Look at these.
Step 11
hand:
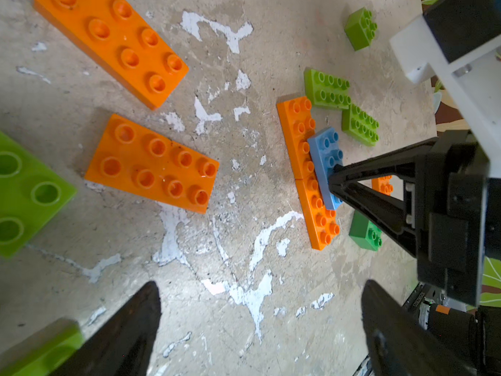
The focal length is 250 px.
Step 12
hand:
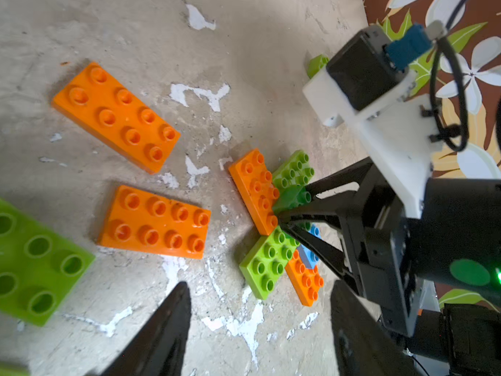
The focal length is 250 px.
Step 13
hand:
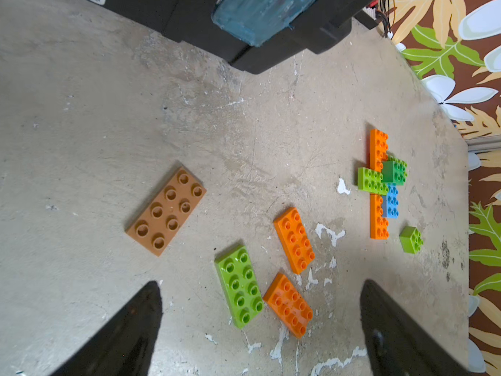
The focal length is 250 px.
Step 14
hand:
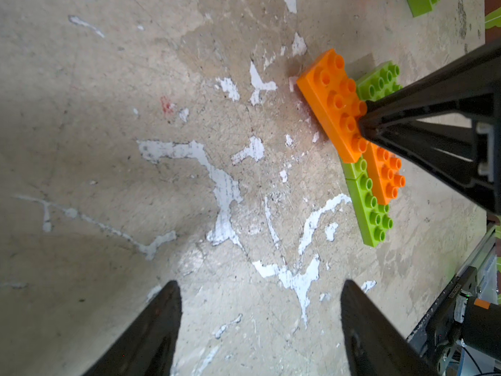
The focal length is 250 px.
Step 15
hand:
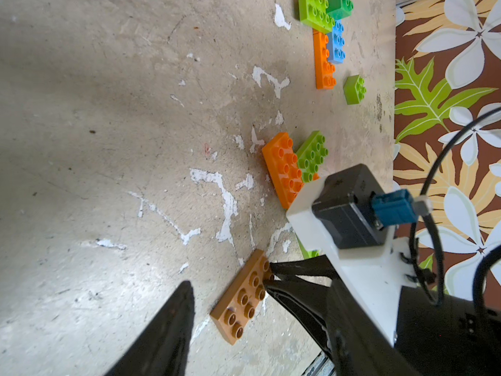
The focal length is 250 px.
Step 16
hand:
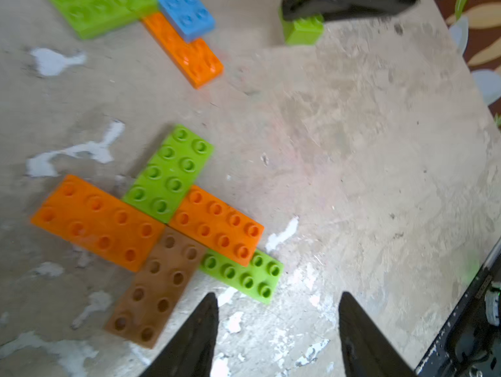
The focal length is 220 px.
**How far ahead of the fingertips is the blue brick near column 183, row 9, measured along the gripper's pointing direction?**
Along the gripper's pointing direction, the blue brick near column 183, row 9 lies ahead of the fingertips by 165 mm.

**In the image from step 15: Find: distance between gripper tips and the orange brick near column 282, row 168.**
The gap from the gripper tips to the orange brick near column 282, row 168 is around 133 mm.

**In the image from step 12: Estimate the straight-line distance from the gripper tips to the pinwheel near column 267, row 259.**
The pinwheel near column 267, row 259 lies roughly 108 mm from the fingertips.

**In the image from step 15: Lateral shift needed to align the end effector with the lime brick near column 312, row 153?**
Centering the tool tip on the lime brick near column 312, row 153 calls for a sideways translation of 53 mm right.

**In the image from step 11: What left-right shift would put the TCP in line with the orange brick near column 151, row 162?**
The arm's lateral step to align the jaws with the orange brick near column 151, row 162 is 59 mm left.

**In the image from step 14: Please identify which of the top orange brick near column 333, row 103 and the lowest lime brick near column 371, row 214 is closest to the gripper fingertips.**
The fingertips lie closer to one of the top orange brick near column 333, row 103 and the lowest lime brick near column 371, row 214: the top orange brick.

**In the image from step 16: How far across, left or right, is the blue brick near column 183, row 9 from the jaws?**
The left/right displacement of the blue brick near column 183, row 9 relative to the tool tip is 81 mm left.

